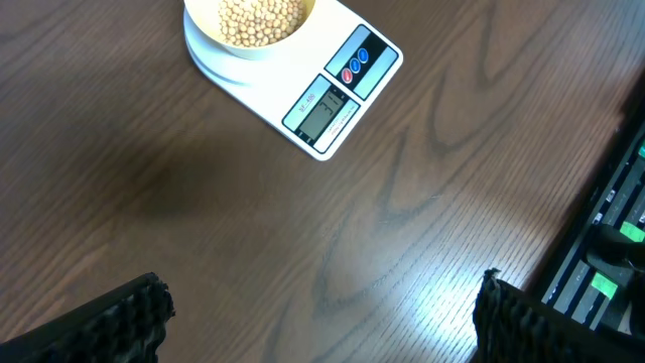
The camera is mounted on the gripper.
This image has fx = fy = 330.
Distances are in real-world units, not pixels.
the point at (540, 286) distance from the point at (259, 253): 0.29 m
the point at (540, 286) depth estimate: 0.34 m
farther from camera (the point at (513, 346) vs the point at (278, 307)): The point at (278, 307)
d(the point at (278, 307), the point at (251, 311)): 0.03 m
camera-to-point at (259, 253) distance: 0.34 m
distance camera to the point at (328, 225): 0.35 m
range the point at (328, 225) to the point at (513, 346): 0.27 m
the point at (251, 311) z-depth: 0.33 m
